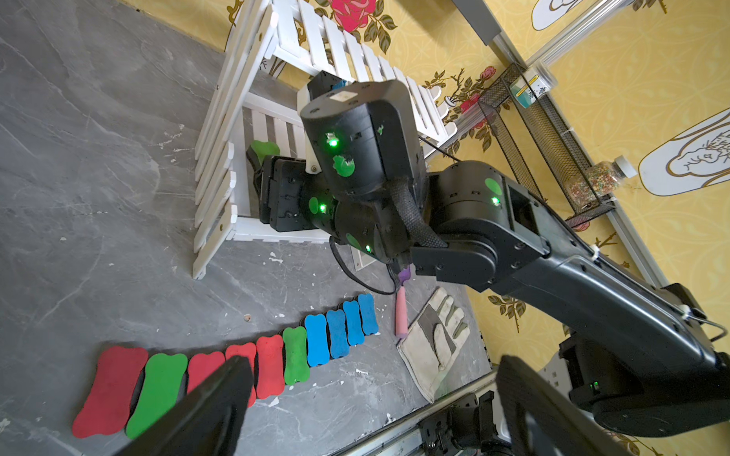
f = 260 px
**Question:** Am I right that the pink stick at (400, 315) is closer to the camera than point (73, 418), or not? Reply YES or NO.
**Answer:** NO.

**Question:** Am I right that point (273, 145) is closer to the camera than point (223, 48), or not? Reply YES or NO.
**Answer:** YES.

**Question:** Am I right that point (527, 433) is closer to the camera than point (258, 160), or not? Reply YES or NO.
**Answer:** YES.

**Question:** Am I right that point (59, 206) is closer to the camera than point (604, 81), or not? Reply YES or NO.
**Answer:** YES.

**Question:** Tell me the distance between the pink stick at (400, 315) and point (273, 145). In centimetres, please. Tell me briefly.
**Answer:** The pink stick at (400, 315) and point (273, 145) sit about 40.1 cm from each other.

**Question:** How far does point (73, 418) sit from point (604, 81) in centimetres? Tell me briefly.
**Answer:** Point (604, 81) and point (73, 418) are 111.3 cm apart.

